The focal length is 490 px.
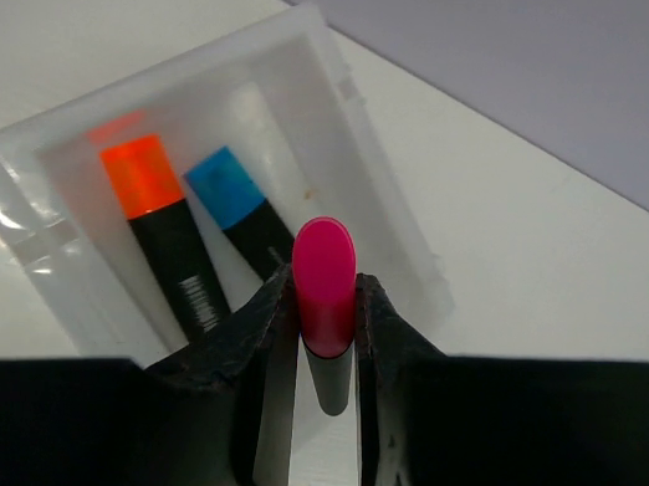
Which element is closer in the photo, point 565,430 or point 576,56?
point 565,430

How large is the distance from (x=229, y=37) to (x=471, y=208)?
19.4 centimetres

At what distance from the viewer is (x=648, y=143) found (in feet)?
1.052

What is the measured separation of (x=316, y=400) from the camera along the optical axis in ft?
0.910

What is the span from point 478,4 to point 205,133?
0.170 meters

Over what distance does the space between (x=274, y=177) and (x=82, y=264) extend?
11.8 cm

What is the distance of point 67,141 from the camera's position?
0.507ft

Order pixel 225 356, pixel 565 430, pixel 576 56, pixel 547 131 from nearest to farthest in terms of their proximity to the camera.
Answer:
1. pixel 565 430
2. pixel 225 356
3. pixel 576 56
4. pixel 547 131

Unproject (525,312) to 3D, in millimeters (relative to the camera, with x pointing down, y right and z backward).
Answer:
(48, 138, -330)

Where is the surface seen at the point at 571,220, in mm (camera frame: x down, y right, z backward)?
(-16, 177, -339)

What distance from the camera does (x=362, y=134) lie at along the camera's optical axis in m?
0.193

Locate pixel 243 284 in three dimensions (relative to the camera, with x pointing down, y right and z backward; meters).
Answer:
(0.021, -0.041, -0.251)

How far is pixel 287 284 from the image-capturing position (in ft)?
0.424

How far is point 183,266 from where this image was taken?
226mm

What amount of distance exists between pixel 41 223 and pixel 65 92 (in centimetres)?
9.6

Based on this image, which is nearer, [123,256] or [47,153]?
[47,153]

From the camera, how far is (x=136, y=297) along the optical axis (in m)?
0.236

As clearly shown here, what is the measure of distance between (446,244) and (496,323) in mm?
69

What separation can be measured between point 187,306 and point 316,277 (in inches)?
5.13

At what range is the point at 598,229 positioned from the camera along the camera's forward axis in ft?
1.148

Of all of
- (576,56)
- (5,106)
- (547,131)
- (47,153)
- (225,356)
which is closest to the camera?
(225,356)

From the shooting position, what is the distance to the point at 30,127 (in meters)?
0.150
